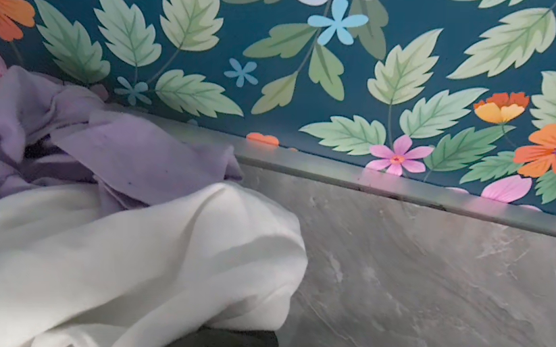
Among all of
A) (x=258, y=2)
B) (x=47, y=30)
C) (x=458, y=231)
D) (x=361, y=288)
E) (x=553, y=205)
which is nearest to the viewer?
(x=258, y=2)

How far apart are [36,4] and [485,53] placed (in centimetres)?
32.1

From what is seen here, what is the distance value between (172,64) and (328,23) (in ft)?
0.411

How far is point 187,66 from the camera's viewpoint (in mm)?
376

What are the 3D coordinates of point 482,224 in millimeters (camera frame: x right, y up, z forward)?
(202, -51, 462)

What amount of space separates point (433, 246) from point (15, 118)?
37.5 cm

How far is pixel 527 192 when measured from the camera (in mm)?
472

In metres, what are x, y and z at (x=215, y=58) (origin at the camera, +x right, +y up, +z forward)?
(-0.050, 0.080, 0.369)

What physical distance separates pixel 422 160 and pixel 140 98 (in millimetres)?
265

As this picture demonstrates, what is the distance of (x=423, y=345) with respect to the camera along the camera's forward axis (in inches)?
15.14

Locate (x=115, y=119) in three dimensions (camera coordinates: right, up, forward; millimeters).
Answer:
(-131, 38, 366)

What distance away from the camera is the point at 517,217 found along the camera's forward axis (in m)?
0.481

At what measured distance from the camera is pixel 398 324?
1.272 feet

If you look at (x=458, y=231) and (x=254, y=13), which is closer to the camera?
(x=254, y=13)

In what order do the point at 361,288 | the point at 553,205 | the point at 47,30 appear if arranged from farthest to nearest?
1. the point at 553,205
2. the point at 361,288
3. the point at 47,30

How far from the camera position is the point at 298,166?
43.9 centimetres

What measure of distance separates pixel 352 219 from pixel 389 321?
9.3cm

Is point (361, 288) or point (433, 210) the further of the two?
point (433, 210)

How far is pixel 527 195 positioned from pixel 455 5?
24.5 cm

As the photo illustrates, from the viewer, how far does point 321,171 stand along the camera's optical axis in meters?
0.442

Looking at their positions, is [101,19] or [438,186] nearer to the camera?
[101,19]

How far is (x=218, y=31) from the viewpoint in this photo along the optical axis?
34.8 centimetres

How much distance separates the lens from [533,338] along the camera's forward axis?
41.7 centimetres
